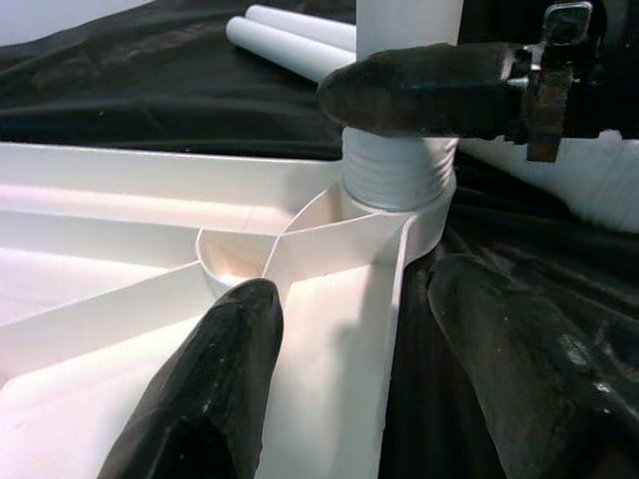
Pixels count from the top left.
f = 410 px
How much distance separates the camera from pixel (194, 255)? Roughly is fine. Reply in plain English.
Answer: Its depth is about 19 cm.
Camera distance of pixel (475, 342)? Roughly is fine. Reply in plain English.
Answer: Approximately 8 cm.
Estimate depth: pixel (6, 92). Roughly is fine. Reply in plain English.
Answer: 33 cm.
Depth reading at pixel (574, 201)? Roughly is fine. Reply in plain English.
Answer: I'd estimate 19 cm.
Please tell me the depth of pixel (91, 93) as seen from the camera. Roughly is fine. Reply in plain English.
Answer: It's 33 cm away.
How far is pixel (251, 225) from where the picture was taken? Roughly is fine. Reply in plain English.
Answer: Close to 22 cm.
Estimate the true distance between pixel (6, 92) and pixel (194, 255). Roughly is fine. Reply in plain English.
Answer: Just about 28 cm.
